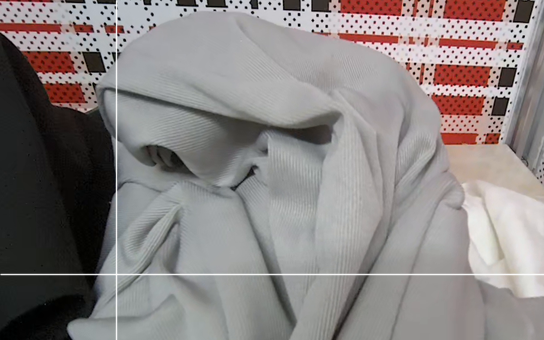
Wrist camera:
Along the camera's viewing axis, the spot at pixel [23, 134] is 0.210 m out.
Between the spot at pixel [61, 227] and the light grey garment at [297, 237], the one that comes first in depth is the light grey garment at [297, 237].
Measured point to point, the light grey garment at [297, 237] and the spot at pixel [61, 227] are 0.104 m apart.
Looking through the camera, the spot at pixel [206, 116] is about 0.167 m away.
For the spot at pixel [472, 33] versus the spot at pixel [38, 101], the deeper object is the spot at pixel [472, 33].
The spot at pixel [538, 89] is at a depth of 0.424 m.
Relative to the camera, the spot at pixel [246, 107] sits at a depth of 0.146 m.
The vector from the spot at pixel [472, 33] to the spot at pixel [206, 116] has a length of 0.392 m.
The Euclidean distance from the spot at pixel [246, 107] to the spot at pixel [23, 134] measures 0.120 m.
